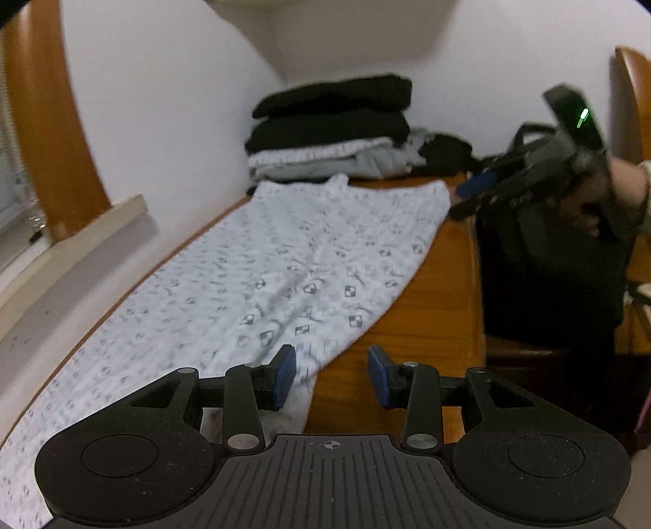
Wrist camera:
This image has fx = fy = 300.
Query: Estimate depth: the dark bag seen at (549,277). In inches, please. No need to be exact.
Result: 17 in
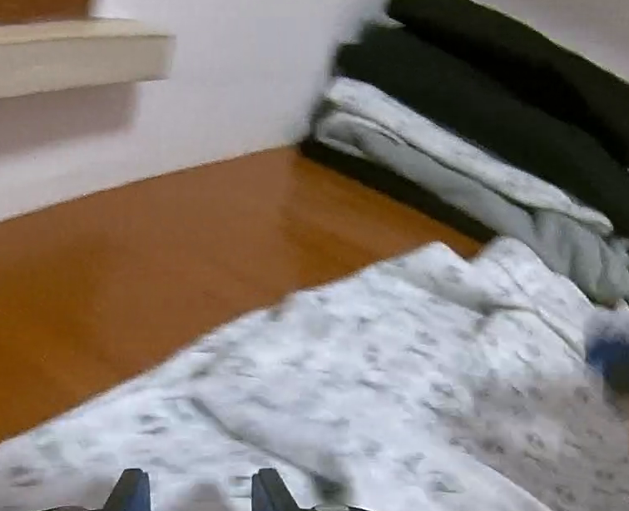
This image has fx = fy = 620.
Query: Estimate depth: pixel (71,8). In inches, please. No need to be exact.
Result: 11 in
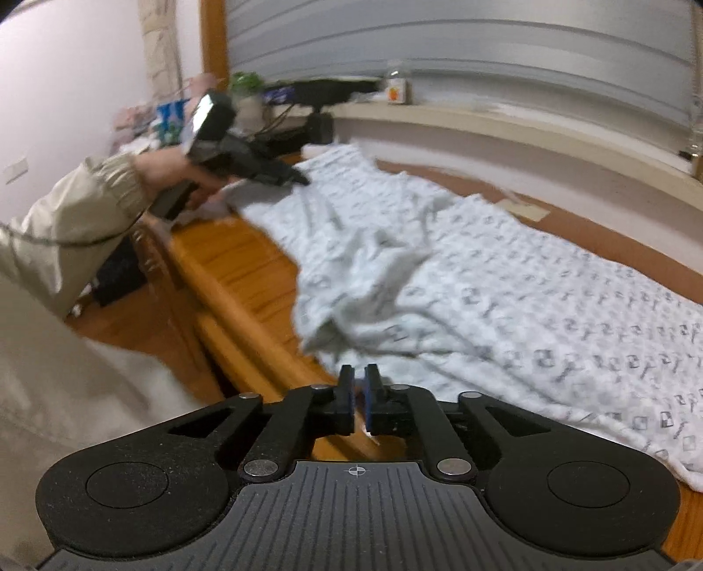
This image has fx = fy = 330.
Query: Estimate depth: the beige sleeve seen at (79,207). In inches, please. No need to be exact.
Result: 11 in
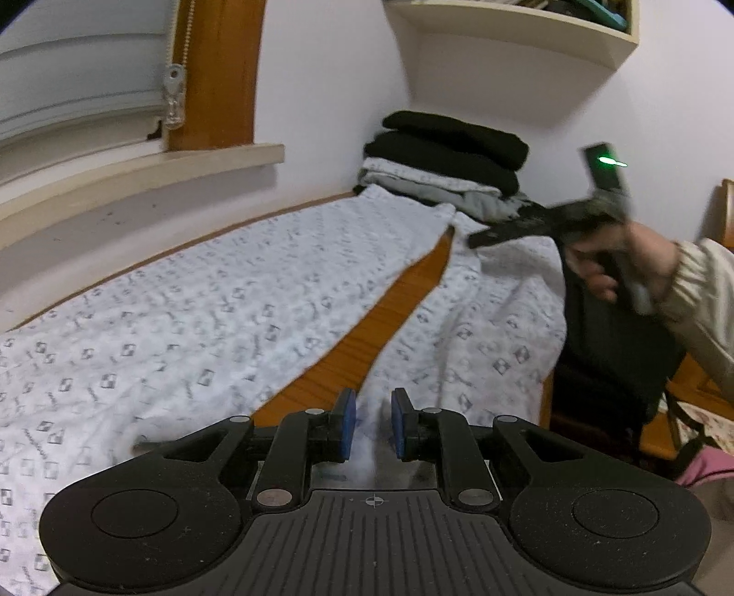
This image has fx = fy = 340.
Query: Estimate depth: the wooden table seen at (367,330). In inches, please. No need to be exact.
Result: 10 in
